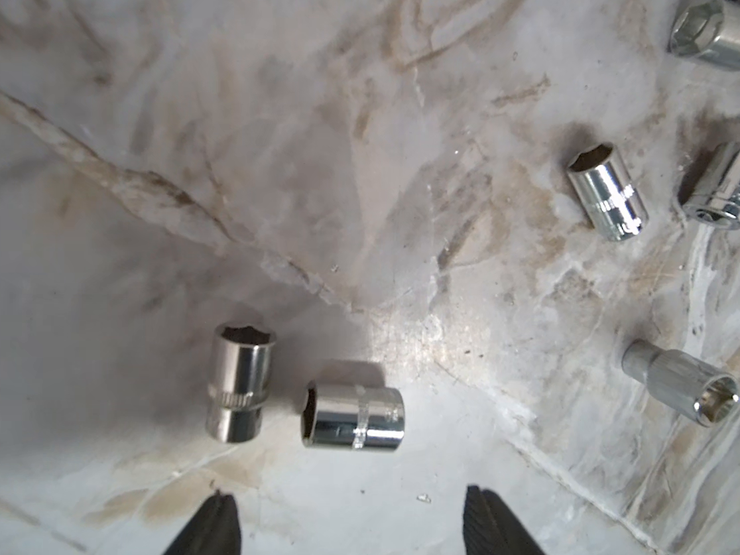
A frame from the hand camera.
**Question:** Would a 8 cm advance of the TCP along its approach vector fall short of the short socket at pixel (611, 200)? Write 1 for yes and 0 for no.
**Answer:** 0

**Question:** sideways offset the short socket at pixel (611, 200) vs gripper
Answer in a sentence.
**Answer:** The horizontal offset in the image from the tool tip to the short socket at pixel (611, 200) is 7.2 cm to the right.

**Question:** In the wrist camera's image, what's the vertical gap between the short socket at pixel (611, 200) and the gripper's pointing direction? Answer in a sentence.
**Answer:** In the gripper's frame, the short socket at pixel (611, 200) sits relative to its pointing line, up or down, at 4.6 cm up.

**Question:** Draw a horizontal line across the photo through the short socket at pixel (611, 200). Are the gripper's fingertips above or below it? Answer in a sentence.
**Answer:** The gripper's fingertips appear below the short socket at pixel (611, 200) in the photo.

